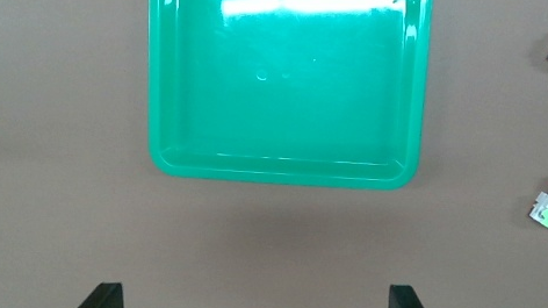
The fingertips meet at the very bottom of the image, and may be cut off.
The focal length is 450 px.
The gap between the jaw tips and the shallow green plastic tray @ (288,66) is about 16.4 inches.
